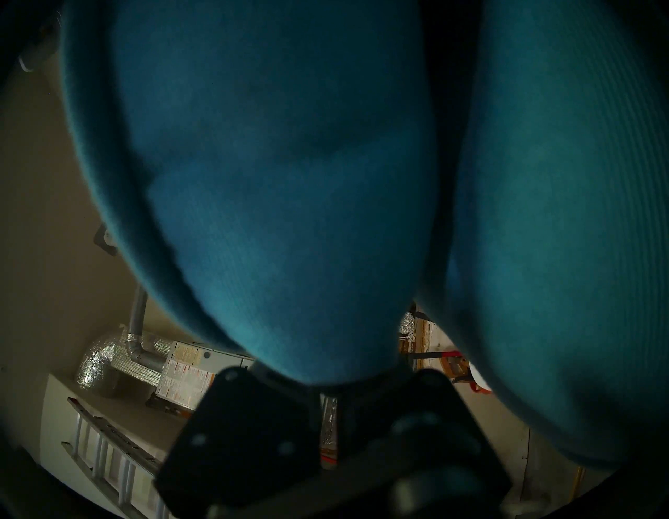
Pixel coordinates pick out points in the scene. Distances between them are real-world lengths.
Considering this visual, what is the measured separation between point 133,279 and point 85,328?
647 mm

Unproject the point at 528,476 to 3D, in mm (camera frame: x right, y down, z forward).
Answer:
(926, 1037, 885)

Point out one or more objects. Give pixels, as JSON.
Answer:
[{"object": "teal fabric", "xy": [272, 181]}]

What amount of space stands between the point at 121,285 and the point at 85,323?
489 mm

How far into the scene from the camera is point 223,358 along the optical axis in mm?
1384

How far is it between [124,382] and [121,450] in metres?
1.100

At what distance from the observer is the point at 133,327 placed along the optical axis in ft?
5.172

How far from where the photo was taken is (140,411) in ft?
5.354

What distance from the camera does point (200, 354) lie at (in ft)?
4.614

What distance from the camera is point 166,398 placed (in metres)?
1.300

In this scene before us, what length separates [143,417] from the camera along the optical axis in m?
1.530

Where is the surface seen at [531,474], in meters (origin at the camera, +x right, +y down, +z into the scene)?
(0.932, 1.025, 0.878)

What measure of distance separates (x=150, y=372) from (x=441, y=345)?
1794mm

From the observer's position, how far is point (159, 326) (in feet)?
7.356

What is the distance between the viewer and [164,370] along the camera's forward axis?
137.4 centimetres
